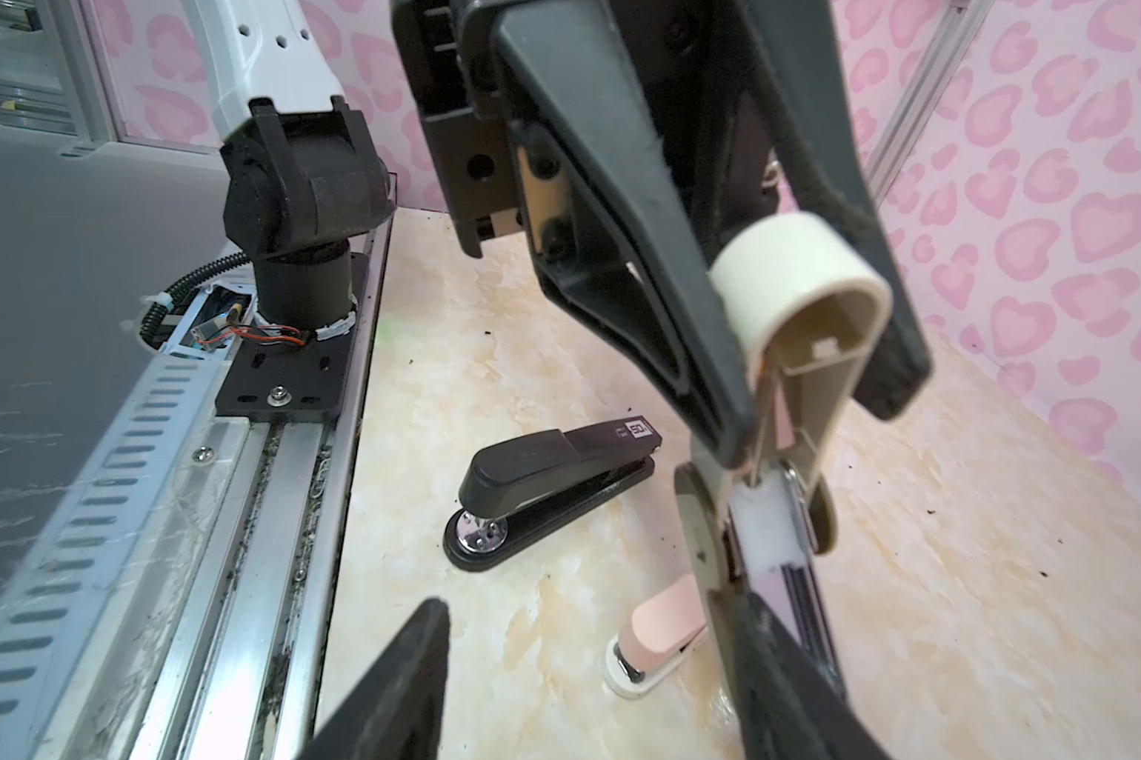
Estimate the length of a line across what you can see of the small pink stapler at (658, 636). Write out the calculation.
Real size: about 2.8 cm
Opposite edges: (630, 616), (680, 653)
Apparent size = sqrt((680 - 630)^2 + (653 - 616)^2) = 62 px
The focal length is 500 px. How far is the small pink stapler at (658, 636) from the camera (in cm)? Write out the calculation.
Depth = focal length * real size / apparent size = 500 * 2.8 / 62 = 22.6 cm
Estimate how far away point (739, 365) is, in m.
0.069
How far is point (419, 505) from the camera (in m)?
0.299
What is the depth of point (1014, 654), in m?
0.315
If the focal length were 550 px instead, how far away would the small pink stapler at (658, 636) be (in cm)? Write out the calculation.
Depth = focal length * real size / apparent size = 550 * 2.8 / 62 = 24.8 cm
